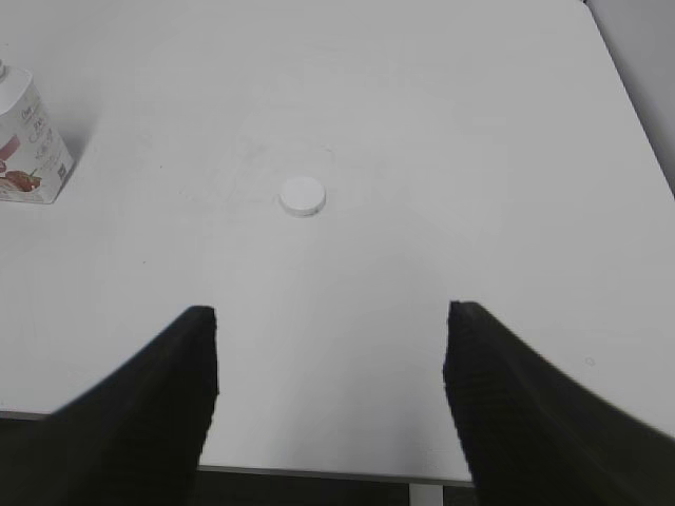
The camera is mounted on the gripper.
Point <147, 39> and point <586, 208>: which one is nearer to the camera?
Should be point <586, 208>.
Which is farther out, point <508, 235> or point <329, 370>?
Point <508, 235> is more distant.
What's the length of the vector from point <210, 354> to point <147, 39>, in inches?
Straight line: 21.9 inches.
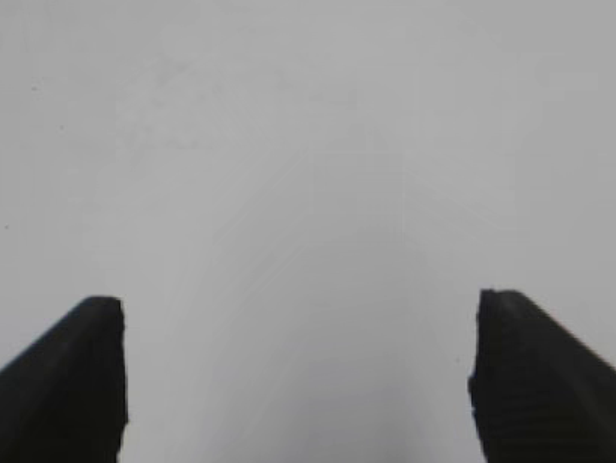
Point <288, 216> and point <137, 41>: which one is nearer to the camera?
Should be point <288, 216>.
Which is farther out, point <402, 275> or point <570, 450>?
Point <402, 275> is more distant.
What's the length of the vector from point <570, 450> to point <137, 41>, in inches?
Straight line: 17.8 inches.
